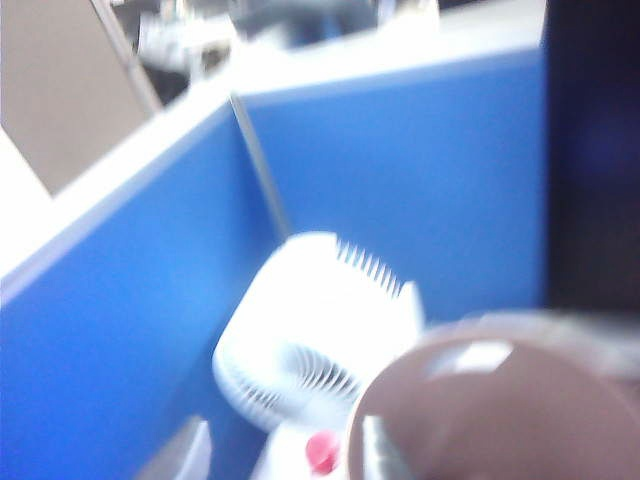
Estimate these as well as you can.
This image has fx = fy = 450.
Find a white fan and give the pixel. 320,331
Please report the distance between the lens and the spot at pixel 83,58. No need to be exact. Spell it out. one hundred fifty-nine centimetres
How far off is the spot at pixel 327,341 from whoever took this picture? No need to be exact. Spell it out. forty-six centimetres
